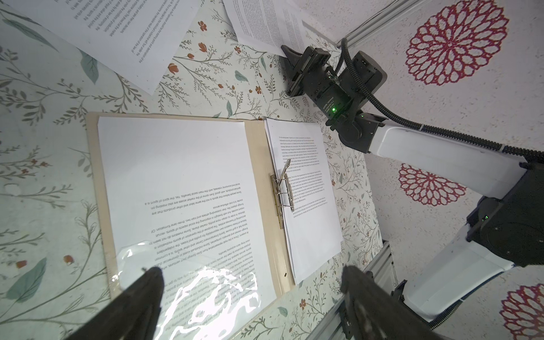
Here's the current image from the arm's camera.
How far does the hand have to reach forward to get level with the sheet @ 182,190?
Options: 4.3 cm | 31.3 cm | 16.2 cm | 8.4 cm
16.2 cm
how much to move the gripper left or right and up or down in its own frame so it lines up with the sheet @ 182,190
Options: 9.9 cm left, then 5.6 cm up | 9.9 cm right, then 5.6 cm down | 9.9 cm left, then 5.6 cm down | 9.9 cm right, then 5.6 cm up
9.9 cm left, then 5.6 cm down
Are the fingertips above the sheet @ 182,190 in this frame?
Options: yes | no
no
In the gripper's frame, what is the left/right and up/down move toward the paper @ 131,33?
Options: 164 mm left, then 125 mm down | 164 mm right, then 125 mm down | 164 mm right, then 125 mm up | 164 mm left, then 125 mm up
164 mm left, then 125 mm up
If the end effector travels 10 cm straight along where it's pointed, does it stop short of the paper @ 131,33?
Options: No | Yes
Yes
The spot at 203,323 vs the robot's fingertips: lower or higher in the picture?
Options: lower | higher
lower
